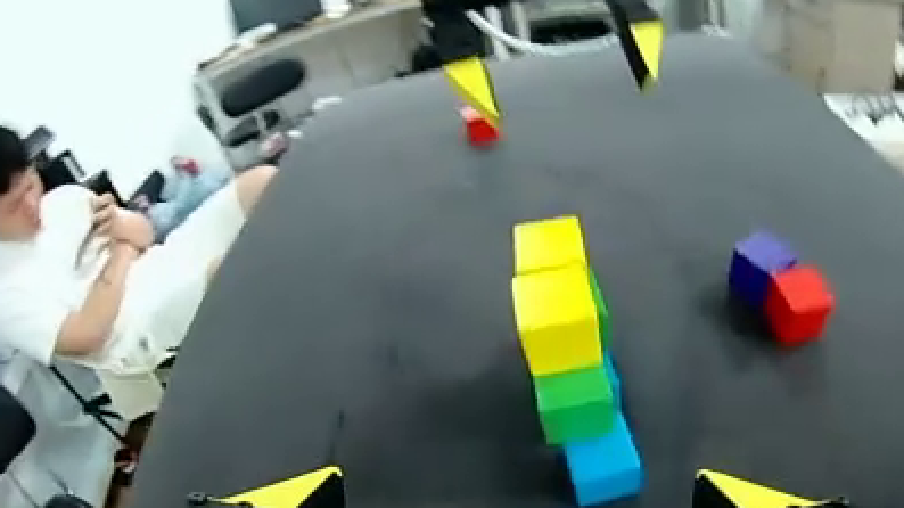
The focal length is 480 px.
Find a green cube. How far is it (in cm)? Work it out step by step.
Location: (572, 399)
Edge pixels: (538, 413), (614, 398)
Span in pixels = sqrt((614 - 538)^2 + (413 - 398)^2) = 77 px
Actual span: about 3.1 cm
Depth = focal length * actual span / span in pixels = 480 * 3.1 / 77 = 19.3 cm
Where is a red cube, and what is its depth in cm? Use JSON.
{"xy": [800, 301], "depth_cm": 23.4}
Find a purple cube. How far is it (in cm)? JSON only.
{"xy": [759, 256], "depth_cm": 26.2}
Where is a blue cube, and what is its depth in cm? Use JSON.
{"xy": [602, 463], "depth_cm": 19.6}
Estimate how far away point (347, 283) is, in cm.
36.3
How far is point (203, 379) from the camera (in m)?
0.317
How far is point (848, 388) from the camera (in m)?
0.221
